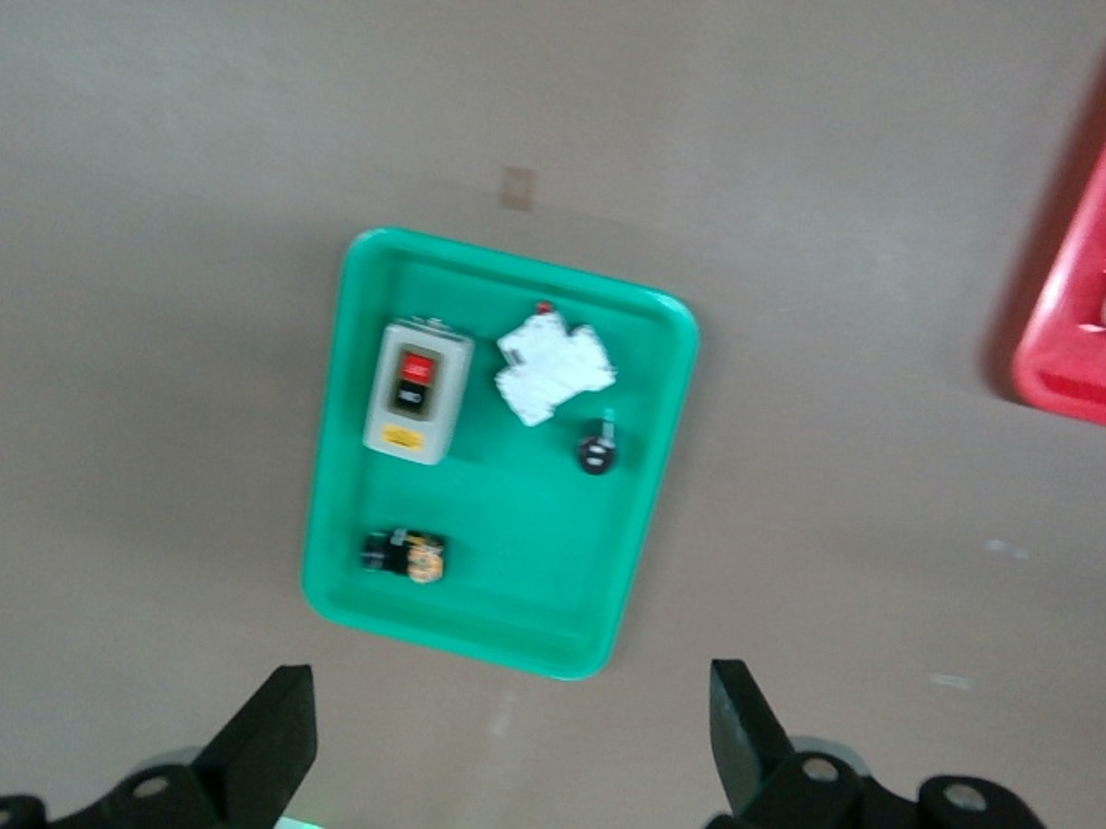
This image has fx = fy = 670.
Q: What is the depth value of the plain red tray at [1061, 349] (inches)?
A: Approx. 18.7 in.
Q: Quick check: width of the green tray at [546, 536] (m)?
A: Approx. 0.267 m.
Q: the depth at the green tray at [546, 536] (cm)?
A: Approx. 56.0 cm.
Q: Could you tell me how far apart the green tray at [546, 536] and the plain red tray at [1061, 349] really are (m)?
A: Approx. 0.408 m.
